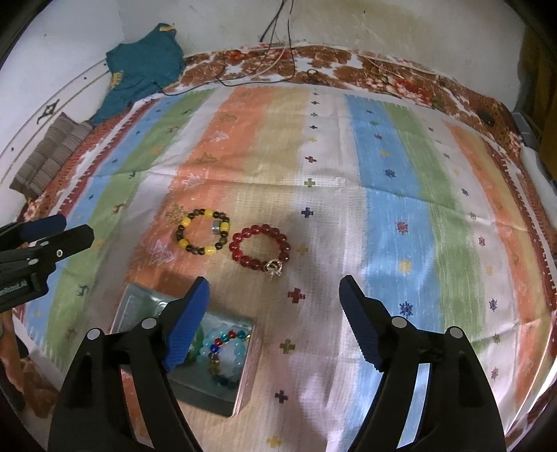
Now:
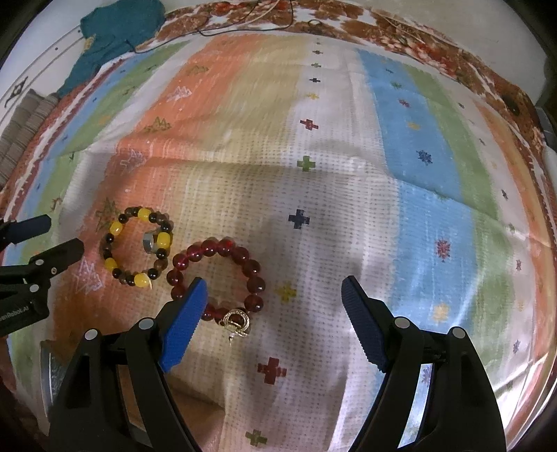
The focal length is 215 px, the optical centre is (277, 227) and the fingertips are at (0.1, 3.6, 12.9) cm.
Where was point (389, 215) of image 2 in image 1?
[361, 207]
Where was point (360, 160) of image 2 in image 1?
[342, 178]
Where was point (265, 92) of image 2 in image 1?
[280, 137]
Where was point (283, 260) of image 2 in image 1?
[299, 234]
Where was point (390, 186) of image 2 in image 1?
[360, 191]
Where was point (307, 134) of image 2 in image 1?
[310, 165]
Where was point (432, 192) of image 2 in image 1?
[392, 193]
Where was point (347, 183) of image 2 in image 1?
[335, 192]
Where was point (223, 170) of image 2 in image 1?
[261, 187]
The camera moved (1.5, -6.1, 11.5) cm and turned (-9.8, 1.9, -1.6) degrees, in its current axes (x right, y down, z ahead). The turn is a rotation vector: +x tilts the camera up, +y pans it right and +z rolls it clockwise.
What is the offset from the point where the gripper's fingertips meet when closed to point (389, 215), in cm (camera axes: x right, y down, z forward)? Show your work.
In image 1: (361, 207)
Lens distortion: large, but it mostly cancels out here
Corrected for the turn = (361, 207) rotated by (9.8, -1.9, 1.6) degrees = (356, 172)
Shift in y = 172 - 215 = -43 px
Pixels from centre = 172 - 227 = -55 px
Depth = (focal length × move down - pixels from centre × move ahead) / shift = (215 × (-6.1) - (-55) × 11.5) / (-43) = (-1311.5 - (-632.5)) / (-43) = -679 / (-43) = 15.8 cm
Right of the camera ≈ 9.1 cm
Down from the camera ≈ -1.0 cm
Offset = (right, down, depth) - fingertips = (9.1, -1.0, 15.8) - (0.1, 3.6, 12.9) = (9.0, -4.6, 2.9) cm
Is that point where the fingertips would close? no
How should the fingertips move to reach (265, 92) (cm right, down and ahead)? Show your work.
In image 1: (280, 137)
Lens distortion: too large to triangulate
Depth ≈ 23.1 cm
Right of the camera ≈ -1.6 cm
Down from the camera ≈ -17.0 cm
Offset = (right, down, depth) - fingertips = (-1.6, -17.0, 23.1) - (0.1, 3.6, 12.9) = (-1.7, -20.6, 10.2) cm
Is that point where the fingertips would close? no
